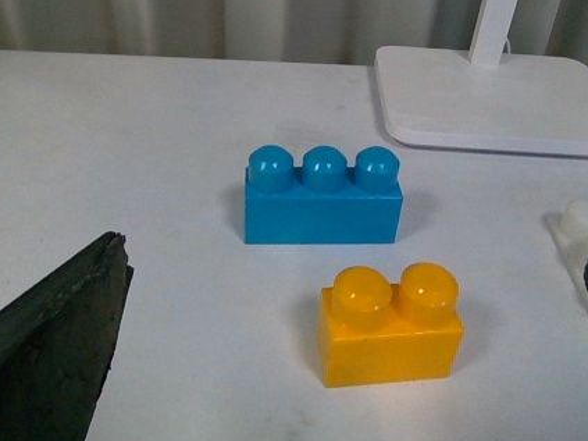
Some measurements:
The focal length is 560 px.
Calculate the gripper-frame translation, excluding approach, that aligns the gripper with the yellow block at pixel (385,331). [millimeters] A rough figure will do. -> Jog 29 millimeters to the right and 131 millimeters down.
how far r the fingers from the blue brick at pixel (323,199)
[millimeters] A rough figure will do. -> The blue brick at pixel (323,199) is 232 millimeters away.
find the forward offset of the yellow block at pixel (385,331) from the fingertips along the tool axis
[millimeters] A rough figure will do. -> 99 millimeters from the fingertips.
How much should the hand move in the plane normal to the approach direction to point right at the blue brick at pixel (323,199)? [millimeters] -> The alignment correction needed for the blue brick at pixel (323,199) in the gripper's own frame is 4 millimeters to the right and 125 millimeters down.
